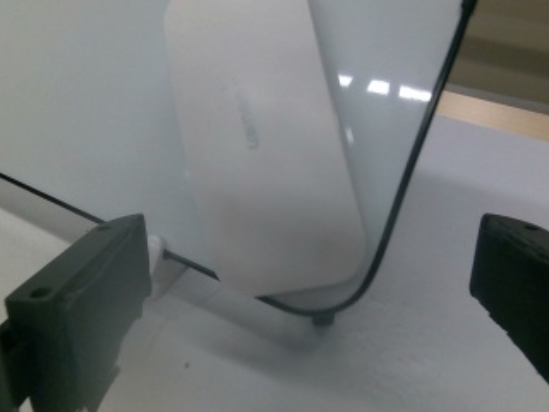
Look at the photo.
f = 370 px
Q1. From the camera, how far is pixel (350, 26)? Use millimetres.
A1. 151

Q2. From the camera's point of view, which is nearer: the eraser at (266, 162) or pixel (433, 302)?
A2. eraser at (266, 162)

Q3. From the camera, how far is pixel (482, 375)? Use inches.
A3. 6.8

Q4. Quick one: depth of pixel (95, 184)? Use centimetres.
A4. 19.8

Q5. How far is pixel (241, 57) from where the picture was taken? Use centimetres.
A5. 15.3

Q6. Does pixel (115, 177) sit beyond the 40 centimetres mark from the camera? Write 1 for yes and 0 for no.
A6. 0

